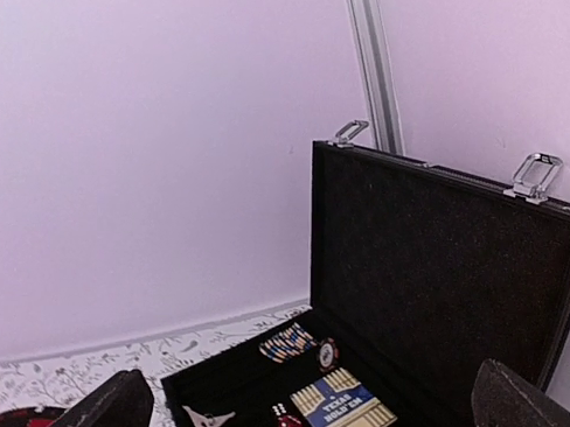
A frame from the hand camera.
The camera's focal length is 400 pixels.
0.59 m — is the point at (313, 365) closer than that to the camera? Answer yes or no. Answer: yes
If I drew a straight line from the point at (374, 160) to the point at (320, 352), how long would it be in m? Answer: about 0.221 m
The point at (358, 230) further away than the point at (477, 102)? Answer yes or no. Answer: yes
